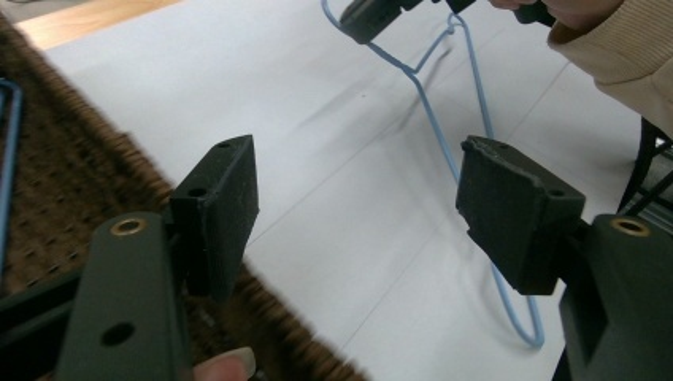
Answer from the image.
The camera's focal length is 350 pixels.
Estimate the depth separation of the spot at (x=105, y=137) relative to the spot at (x=465, y=164).

0.031 meters.

How much distance separates the camera from the spot at (x=496, y=246)?

0.093 meters.

At what distance from the camera does the spot at (x=146, y=167) appear?

0.131 meters.

Measure how far the spot at (x=146, y=167) and the spot at (x=329, y=311) are from each other.

0.141 meters.

